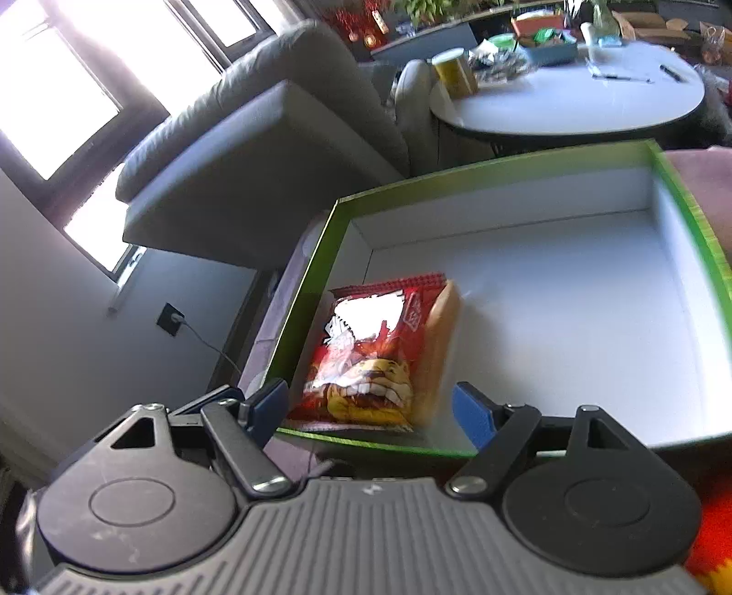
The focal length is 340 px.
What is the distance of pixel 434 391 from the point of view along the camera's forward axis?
0.203 meters

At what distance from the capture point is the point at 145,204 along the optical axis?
50.9cm

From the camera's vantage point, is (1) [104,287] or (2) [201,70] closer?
(1) [104,287]

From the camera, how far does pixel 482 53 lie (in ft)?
2.418

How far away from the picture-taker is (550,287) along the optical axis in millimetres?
216

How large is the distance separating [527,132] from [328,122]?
13.60 inches

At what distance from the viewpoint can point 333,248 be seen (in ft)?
0.917

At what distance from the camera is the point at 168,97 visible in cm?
107.6

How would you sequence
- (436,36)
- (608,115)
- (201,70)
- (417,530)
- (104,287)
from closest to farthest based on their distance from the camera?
(417,530)
(608,115)
(104,287)
(201,70)
(436,36)

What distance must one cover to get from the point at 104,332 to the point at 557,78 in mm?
1346

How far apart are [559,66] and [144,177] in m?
0.968

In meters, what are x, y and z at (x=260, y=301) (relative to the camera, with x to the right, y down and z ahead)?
(-0.435, -0.012, 1.303)

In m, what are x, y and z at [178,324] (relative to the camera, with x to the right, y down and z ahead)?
(-0.624, 0.066, 0.987)

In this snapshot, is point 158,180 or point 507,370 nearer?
point 507,370

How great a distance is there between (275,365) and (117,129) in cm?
123.4

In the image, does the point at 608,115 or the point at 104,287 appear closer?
the point at 608,115

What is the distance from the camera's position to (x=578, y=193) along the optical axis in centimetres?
21.6

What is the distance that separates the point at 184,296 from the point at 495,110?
1047mm

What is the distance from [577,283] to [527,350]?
0.063m

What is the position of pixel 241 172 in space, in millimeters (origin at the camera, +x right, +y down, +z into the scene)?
(-185, -191, 441)

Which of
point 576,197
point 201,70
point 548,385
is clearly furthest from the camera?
point 201,70

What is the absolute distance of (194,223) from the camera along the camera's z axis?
0.582m

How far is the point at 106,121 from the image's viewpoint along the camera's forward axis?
0.802 metres
